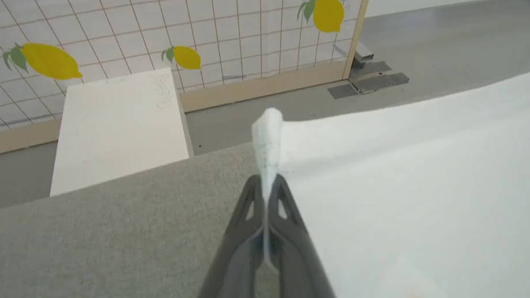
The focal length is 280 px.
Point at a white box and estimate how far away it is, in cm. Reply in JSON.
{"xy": [118, 125], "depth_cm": 53.1}
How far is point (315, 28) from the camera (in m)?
0.665
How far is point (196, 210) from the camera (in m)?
0.173
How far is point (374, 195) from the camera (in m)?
0.178
